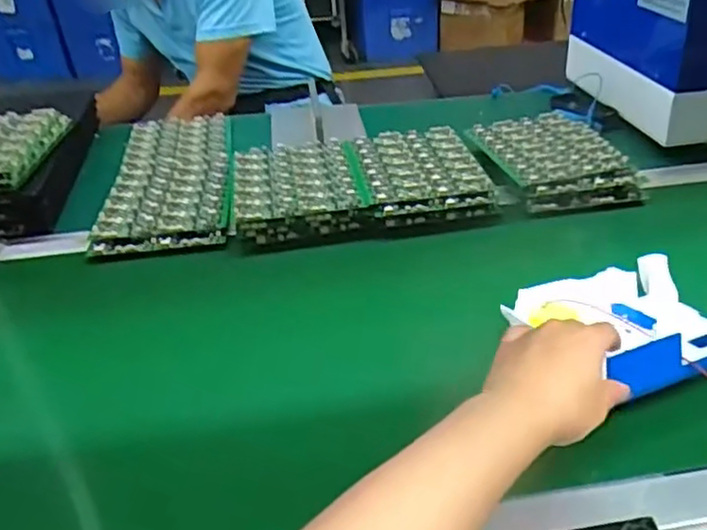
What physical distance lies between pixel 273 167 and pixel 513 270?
0.523 m

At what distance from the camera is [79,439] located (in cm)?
91.4

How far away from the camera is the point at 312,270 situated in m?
1.101

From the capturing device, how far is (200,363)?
1.048m

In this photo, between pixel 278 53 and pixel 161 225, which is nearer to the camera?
pixel 161 225

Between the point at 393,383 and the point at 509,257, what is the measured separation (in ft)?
1.009

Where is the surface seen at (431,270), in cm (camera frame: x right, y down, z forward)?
(13.8, 0.9, 114.9)

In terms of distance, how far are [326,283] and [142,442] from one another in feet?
1.225

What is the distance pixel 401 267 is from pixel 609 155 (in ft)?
1.457

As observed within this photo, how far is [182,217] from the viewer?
0.768 meters

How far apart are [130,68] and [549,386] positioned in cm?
131.4

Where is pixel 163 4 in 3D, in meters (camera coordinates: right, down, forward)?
(-0.353, -0.487, 1.242)

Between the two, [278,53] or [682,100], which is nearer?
[682,100]

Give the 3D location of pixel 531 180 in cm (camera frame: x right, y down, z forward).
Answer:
(20.9, -9.9, 74.9)

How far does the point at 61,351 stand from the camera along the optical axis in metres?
0.878

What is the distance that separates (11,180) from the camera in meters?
0.755

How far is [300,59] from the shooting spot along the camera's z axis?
1324 mm

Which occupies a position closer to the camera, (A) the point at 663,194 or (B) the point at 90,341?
(B) the point at 90,341

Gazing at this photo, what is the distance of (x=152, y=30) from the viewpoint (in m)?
1.318

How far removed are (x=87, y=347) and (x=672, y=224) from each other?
2.922ft

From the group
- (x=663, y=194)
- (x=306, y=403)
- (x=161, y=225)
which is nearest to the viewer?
(x=161, y=225)

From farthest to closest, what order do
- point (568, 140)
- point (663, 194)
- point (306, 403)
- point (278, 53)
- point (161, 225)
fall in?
1. point (278, 53)
2. point (306, 403)
3. point (663, 194)
4. point (568, 140)
5. point (161, 225)

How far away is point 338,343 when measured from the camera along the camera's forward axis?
1.149 meters
